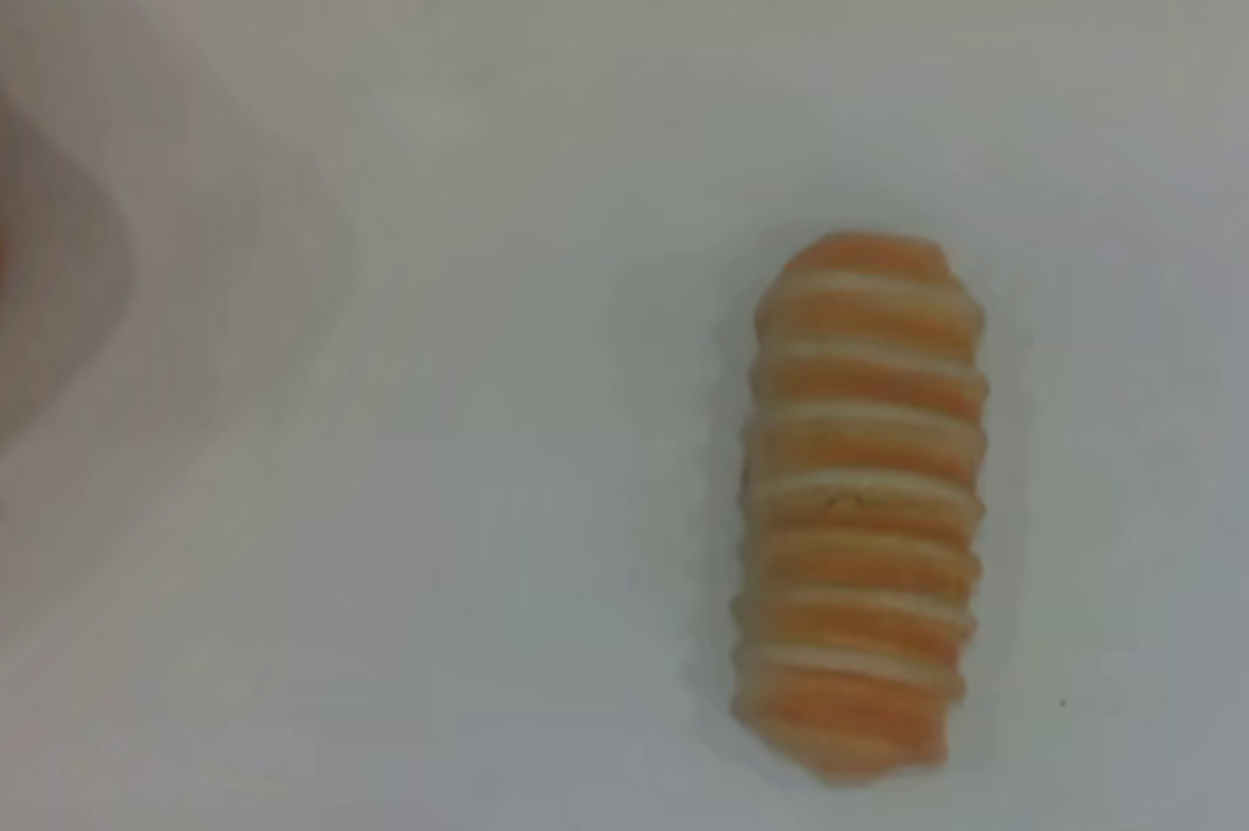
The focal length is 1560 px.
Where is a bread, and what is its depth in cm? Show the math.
Position in the image: (868, 429)
Edges: (846, 779), (879, 234)
Size in the image = √((879 − 846)² + (779 − 234)²) = 546 px
True size ≈ 14.8 cm
Distance = focal length × true size ÷ size in the image = 1560 × 14.8 ÷ 546 = 42.3 cm
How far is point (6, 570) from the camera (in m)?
0.427
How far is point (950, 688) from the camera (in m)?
0.392
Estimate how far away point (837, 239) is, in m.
0.425
